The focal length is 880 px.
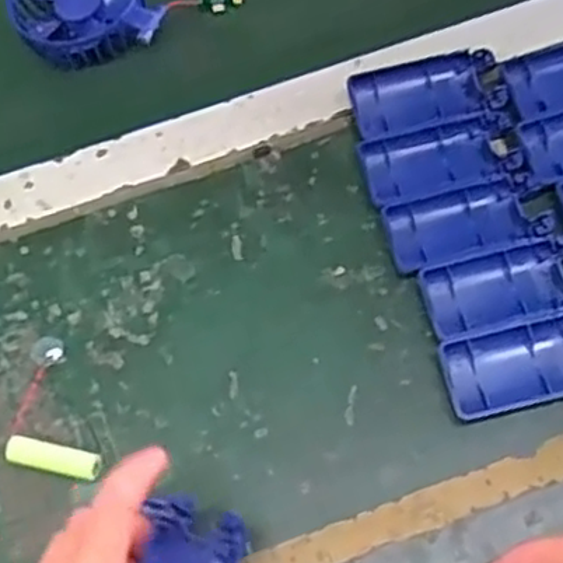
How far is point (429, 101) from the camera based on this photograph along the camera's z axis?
54.9cm

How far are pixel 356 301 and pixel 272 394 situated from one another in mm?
73

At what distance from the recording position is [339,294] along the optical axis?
20.27 inches

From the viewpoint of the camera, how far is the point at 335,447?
1.577 ft

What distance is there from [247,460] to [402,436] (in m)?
0.086

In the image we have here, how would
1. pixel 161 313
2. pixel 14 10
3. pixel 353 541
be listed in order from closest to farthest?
pixel 353 541, pixel 161 313, pixel 14 10

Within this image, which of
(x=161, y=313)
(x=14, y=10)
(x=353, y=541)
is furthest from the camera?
(x=14, y=10)

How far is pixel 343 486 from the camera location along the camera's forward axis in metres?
0.474

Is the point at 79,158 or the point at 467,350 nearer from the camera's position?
the point at 467,350

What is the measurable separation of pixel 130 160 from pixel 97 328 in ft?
0.361

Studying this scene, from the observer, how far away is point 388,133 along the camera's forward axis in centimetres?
53.6

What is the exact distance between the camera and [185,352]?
0.508m

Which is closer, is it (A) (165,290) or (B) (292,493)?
(B) (292,493)

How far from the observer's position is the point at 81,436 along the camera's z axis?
49.4 centimetres

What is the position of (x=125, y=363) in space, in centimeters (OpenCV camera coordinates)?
(-8.9, 4.7, 51.0)

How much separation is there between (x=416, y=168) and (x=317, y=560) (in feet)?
0.777

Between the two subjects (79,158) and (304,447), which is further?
(79,158)

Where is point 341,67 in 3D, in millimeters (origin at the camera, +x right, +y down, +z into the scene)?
(39, -138, 569)

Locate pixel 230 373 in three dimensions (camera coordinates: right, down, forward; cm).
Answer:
(-2.9, 5.2, 50.1)

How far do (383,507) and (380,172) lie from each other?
20.0 centimetres

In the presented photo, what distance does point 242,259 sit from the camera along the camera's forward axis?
0.527 m

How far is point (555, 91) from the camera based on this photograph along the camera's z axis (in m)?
0.547

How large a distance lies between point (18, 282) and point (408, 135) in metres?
0.251
